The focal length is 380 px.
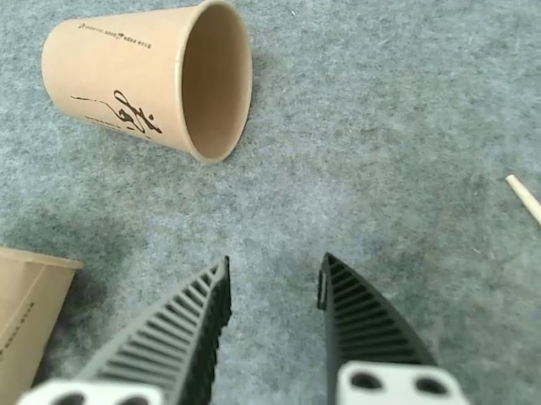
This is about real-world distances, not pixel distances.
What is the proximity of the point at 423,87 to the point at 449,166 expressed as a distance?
0.047 m

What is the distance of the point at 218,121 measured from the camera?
0.662 ft

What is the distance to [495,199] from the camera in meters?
0.180

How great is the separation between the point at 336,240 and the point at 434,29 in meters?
0.136

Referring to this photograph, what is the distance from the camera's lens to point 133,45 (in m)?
0.158

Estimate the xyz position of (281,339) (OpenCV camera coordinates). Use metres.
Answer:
(0.005, 0.059, 0.167)

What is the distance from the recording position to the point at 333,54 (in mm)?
217

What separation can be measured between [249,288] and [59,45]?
142 millimetres

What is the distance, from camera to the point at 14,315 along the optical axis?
0.143 metres

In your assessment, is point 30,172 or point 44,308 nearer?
point 44,308

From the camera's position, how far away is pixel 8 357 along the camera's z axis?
0.144 m

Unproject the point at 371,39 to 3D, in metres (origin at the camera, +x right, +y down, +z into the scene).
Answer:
(0.058, -0.094, 0.218)

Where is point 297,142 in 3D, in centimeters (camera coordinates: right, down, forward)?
(1.4, -3.2, 19.9)

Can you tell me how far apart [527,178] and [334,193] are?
91mm

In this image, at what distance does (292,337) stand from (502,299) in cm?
9.2

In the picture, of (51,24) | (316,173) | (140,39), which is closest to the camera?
(140,39)

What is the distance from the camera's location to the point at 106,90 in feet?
0.551

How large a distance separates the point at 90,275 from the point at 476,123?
0.205m

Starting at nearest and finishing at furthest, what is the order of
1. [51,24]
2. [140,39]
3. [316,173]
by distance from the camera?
[140,39]
[316,173]
[51,24]

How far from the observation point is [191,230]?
188 mm

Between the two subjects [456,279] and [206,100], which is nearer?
[456,279]

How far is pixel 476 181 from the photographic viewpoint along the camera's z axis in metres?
0.184
